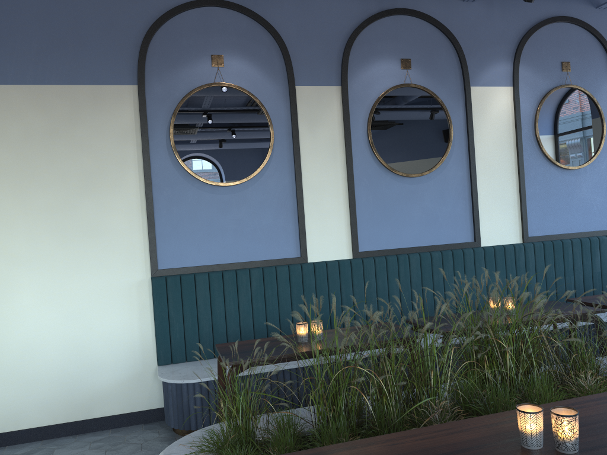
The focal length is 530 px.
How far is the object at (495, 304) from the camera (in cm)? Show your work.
Edge pixels: (492, 297), (492, 309)
Actual span ≈ 8.8 cm
Span in the image = 309 − 297 = 12 px
Depth = focal length × actual span ÷ span in the image = 530 × 8.8 ÷ 12 = 388.7 cm
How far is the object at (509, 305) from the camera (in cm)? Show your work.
Edge pixels: (509, 296), (509, 312)
Actual span ≈ 10.8 cm
Span in the image = 312 − 296 = 16 px
Depth = focal length × actual span ÷ span in the image = 530 × 10.8 ÷ 16 = 357.8 cm
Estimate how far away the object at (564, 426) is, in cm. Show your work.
Edge pixels: (564, 406), (565, 453)
Actual span ≈ 14.4 cm
Span in the image = √((565 − 564)² + (453 − 406)²) = 47 px
Depth = focal length × actual span ÷ span in the image = 530 × 14.4 ÷ 47 = 162.4 cm
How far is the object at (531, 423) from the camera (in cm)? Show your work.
Edge pixels: (529, 403), (531, 449)
Actual span ≈ 14.4 cm
Span in the image = √((531 − 529)² + (449 − 403)²) = 46 px
Depth = focal length × actual span ÷ span in the image = 530 × 14.4 ÷ 46 = 165.9 cm
